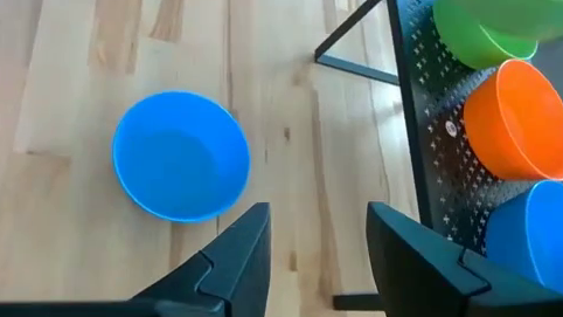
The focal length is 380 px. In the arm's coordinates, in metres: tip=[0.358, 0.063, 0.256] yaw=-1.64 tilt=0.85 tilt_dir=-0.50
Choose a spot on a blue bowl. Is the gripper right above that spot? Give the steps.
Blue bowl: at (546, 242)
Where the gripper would land: (170, 286)
Offset right in the image ~ 0.311 m
Offset up in the image ~ 0.040 m
Image right, in the arm's axes = (cos(yaw), sin(yaw)) = (cos(-1.64), sin(-1.64)) = (-0.069, -0.998)
Image up, in the arm's axes = (-sin(yaw), cos(yaw)) = (0.998, -0.069)
Move = offset right * image right + offset up * image up = 0.311 * (-0.069, -0.998) + 0.040 * (0.998, -0.069) = (0.018, -0.313) m
Goal = tip + move = (0.358, 0.063) + (0.018, -0.313) = (0.376, -0.250) m
Distance to move = sqrt(0.018**2 + (-0.313)**2) = 0.314 m
Lined up (within 0.02 m)? 0.314 >= 0.02, so no
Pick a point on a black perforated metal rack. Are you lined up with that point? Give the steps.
Black perforated metal rack: at (460, 191)
Where the gripper would land: (170, 286)
Offset right in the image ~ 0.215 m
Offset up in the image ~ 0.077 m
Image right, in the arm's axes = (cos(yaw), sin(yaw)) = (cos(-1.64), sin(-1.64)) = (-0.069, -0.998)
Image up, in the arm's axes = (-sin(yaw), cos(yaw)) = (0.998, -0.069)
Move = offset right * image right + offset up * image up = 0.215 * (-0.069, -0.998) + 0.077 * (0.998, -0.069) = (0.062, -0.220) m
Goal = tip + move = (0.358, 0.063) + (0.062, -0.220) = (0.420, -0.157) m
Distance to move = sqrt(0.062**2 + (-0.220)**2) = 0.229 m
Lined up (within 0.02 m)? 0.229 >= 0.02, so no
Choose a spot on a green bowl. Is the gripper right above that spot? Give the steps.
Green bowl: at (481, 47)
Where the gripper would land: (170, 286)
Offset right in the image ~ 0.238 m
Offset up in the image ~ 0.216 m
Image right, in the arm's axes = (cos(yaw), sin(yaw)) = (cos(-1.64), sin(-1.64)) = (-0.069, -0.998)
Image up, in the arm's axes = (-sin(yaw), cos(yaw)) = (0.998, -0.069)
Move = offset right * image right + offset up * image up = 0.238 * (-0.069, -0.998) + 0.216 * (0.998, -0.069) = (0.199, -0.252) m
Goal = tip + move = (0.358, 0.063) + (0.199, -0.252) = (0.557, -0.189) m
Distance to move = sqrt(0.199**2 + (-0.252)**2) = 0.321 m
Lined up (within 0.02 m)? 0.321 >= 0.02, so no
